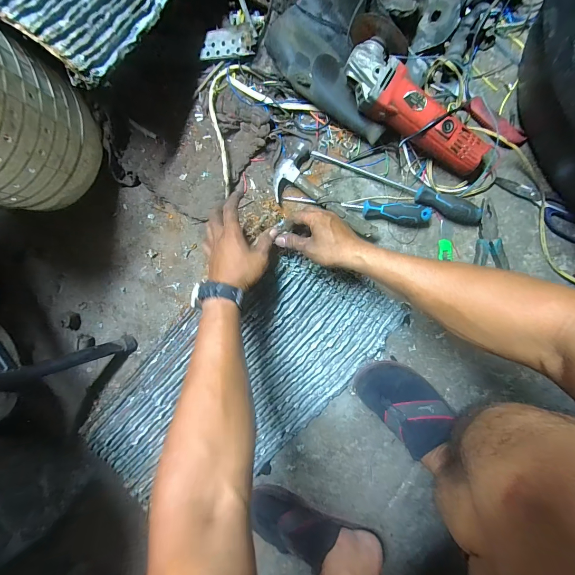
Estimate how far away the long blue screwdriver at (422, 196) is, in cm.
51.4
